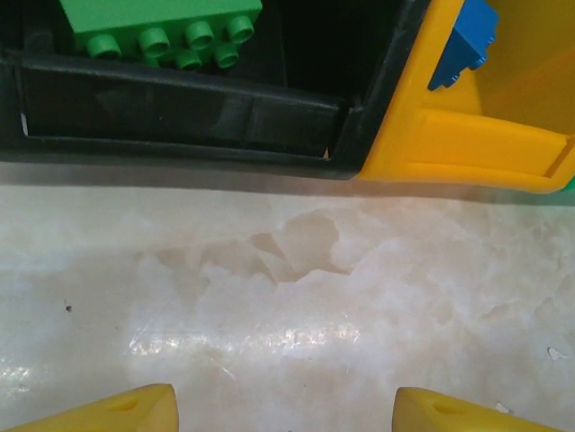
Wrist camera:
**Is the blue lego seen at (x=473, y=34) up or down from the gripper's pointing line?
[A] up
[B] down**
A

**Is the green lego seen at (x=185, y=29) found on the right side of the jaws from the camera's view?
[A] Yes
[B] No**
B

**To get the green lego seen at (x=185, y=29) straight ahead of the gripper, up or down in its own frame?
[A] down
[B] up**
B

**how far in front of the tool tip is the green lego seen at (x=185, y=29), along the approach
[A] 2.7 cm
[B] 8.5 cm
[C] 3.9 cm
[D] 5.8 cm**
B

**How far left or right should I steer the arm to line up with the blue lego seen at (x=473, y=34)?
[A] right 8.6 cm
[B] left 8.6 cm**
A

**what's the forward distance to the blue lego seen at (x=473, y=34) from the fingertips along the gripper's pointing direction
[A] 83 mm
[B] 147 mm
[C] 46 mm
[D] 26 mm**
B

